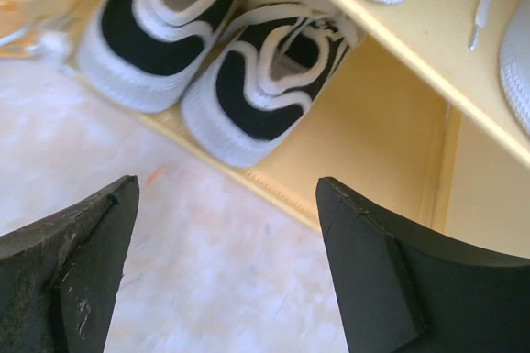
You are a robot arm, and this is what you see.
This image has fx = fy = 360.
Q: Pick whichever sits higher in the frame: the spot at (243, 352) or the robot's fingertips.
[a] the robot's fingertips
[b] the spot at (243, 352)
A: a
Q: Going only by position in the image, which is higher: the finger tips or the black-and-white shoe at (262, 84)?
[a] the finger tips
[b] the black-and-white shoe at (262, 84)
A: b
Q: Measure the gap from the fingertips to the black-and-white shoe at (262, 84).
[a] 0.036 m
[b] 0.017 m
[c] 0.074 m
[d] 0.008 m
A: c
